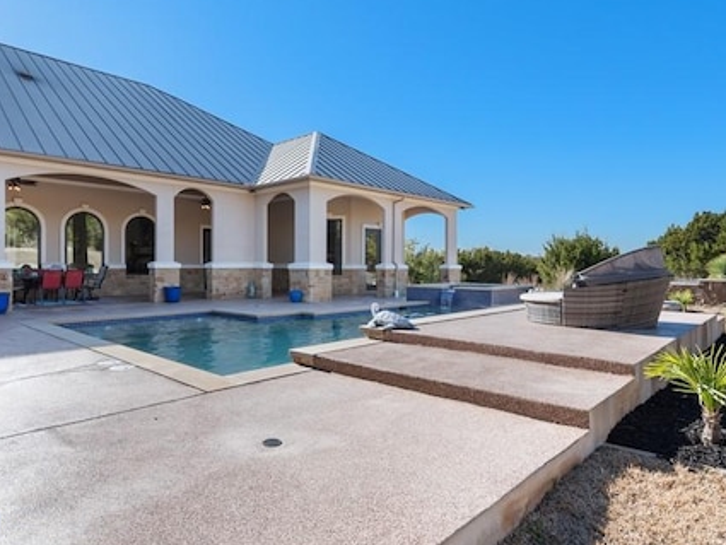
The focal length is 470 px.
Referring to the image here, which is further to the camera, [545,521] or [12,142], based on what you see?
[12,142]

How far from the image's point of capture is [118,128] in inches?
506

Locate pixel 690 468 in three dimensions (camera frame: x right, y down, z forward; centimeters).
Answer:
(207, 126, 322)

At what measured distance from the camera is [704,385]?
3628 mm

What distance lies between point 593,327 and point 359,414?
4.52m

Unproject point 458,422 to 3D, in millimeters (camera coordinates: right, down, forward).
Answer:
(691, 1118, 3580)

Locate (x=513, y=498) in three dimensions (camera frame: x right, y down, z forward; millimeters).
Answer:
(755, 1156, 2495)

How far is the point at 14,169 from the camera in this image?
32.2 ft

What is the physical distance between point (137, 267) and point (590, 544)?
1538 cm

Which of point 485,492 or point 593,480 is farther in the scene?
point 593,480

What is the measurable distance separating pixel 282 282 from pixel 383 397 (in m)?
13.0

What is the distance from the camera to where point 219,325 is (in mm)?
10010

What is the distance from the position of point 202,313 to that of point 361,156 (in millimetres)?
9067

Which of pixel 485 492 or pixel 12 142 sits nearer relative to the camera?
pixel 485 492

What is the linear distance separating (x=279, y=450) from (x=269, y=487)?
498 mm

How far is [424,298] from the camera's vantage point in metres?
15.3

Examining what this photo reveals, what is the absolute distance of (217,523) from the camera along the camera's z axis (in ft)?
6.80

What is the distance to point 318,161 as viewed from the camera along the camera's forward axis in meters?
14.0

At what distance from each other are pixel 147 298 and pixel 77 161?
4.93 metres

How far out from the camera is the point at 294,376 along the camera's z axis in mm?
4754

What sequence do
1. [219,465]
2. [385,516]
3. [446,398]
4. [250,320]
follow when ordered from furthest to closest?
[250,320] → [446,398] → [219,465] → [385,516]

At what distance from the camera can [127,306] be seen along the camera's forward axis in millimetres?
11361

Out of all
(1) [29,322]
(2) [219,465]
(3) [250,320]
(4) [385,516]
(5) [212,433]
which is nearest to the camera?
(4) [385,516]
